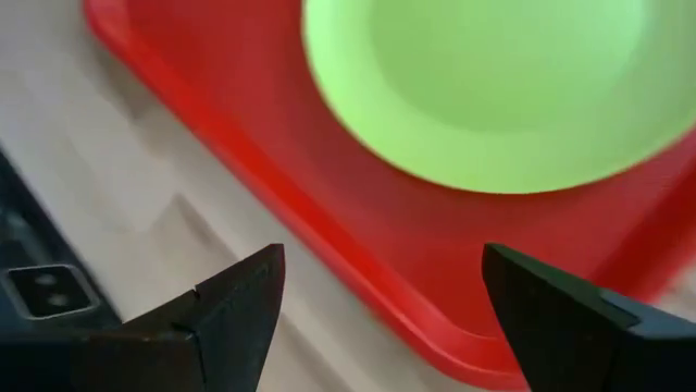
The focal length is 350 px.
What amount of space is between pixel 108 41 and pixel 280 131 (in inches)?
6.22

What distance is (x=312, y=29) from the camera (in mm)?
241

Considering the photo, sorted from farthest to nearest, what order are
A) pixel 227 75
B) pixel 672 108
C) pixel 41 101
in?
pixel 41 101 → pixel 227 75 → pixel 672 108

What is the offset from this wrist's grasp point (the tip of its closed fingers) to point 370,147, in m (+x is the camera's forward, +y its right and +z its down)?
(0.105, -0.001, -0.049)

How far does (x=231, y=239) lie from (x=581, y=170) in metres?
0.221

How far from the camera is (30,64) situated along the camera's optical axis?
1.031ft

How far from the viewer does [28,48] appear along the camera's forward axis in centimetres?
31.7

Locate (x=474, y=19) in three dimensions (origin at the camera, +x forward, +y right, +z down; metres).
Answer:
(0.228, 0.078, -0.116)

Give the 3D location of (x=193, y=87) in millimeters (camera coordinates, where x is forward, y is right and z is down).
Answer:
(269, -124, -84)

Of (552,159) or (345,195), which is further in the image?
(345,195)

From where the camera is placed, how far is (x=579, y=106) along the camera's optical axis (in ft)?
0.664

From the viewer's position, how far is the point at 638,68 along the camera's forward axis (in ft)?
0.653

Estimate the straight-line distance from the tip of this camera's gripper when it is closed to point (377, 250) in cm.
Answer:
11.3

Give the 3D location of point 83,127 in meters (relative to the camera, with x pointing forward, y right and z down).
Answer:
(0.289, -0.225, -0.057)

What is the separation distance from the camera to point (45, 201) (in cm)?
28.5

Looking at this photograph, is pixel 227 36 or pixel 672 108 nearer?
pixel 672 108

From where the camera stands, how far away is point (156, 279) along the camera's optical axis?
0.250 meters

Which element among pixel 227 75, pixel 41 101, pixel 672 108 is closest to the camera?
pixel 672 108

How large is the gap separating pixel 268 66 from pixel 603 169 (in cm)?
22.6

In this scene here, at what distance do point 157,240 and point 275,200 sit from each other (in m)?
0.103

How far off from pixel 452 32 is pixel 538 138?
89 mm

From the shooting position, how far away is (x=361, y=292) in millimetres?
208

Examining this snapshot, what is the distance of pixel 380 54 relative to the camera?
235 millimetres

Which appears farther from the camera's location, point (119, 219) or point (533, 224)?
point (119, 219)

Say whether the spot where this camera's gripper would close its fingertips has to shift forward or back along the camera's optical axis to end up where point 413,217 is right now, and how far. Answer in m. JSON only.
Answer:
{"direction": "forward", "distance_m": 0.112}

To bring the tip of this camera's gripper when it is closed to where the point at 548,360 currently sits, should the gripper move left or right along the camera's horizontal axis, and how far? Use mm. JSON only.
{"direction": "right", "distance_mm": 32}
